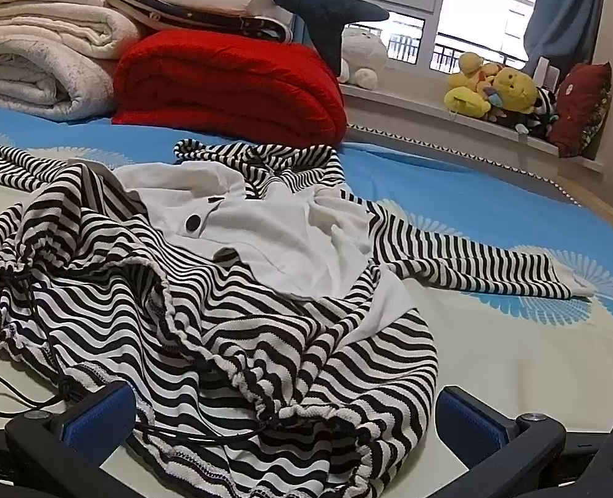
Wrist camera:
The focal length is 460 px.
> From where the camera sits, does the point at 142,33 lie nearer than the point at 329,263? True or false?
false
> From where the camera sits, does the point at 496,18 lie nearer than the point at 78,171? True or false?
false
> From where the camera sits, does the point at 50,18 lie nearer than the point at 312,188? True or false?
false
> Along the viewing direction, how far away is the point at 450,125 (cm)? Round it.
150 cm
> I'd like to know the distance between the point at 329,263 and the point at 142,33. Measure in cm. Round it.
96 cm
